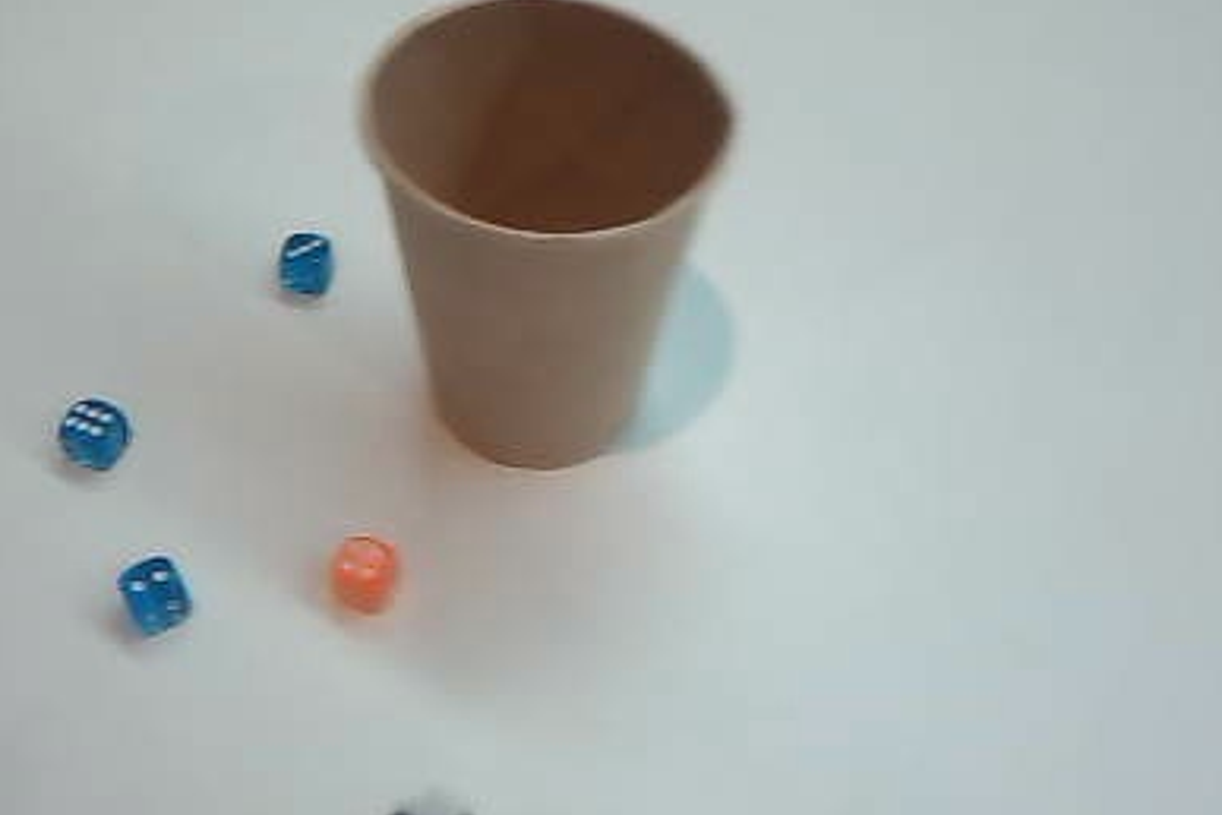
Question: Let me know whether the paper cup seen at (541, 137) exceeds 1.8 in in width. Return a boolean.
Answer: true

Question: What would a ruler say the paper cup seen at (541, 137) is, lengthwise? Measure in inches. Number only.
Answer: 3.9

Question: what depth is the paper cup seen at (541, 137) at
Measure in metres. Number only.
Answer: 0.334

